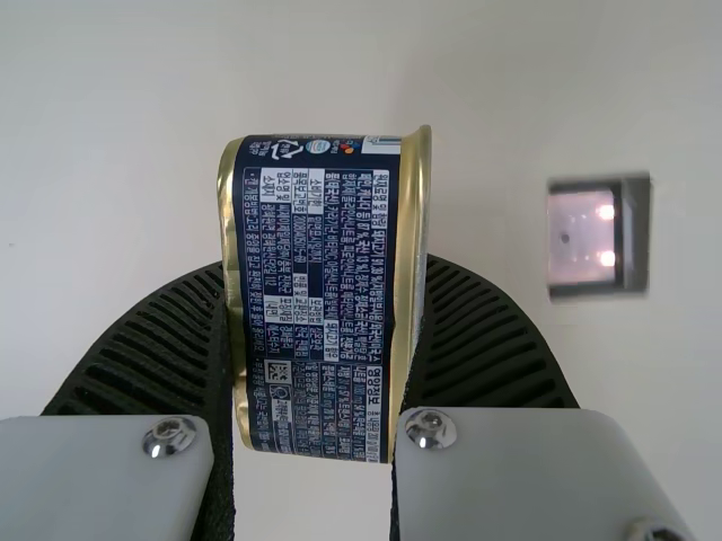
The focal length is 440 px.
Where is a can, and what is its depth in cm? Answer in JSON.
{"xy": [324, 213], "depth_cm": 9.6}
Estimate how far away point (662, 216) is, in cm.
22.5
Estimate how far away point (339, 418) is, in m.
0.109
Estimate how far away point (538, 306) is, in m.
0.232
